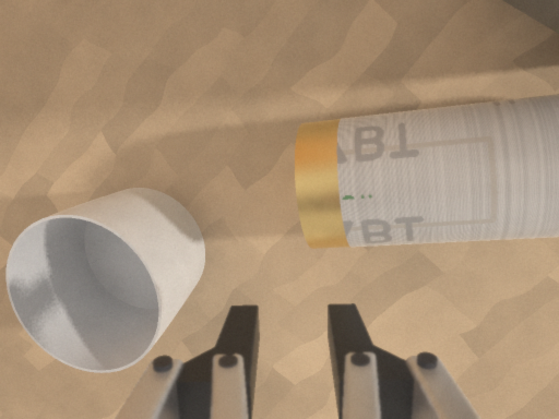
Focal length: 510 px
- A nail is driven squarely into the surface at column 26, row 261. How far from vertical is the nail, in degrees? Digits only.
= 87
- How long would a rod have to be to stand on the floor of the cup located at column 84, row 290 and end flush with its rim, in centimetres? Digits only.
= 4.9
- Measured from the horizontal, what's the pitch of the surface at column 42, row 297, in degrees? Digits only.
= 87
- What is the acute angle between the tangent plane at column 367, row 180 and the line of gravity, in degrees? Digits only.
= 76
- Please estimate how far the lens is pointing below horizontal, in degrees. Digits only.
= 69
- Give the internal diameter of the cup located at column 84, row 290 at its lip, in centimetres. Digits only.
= 6.7
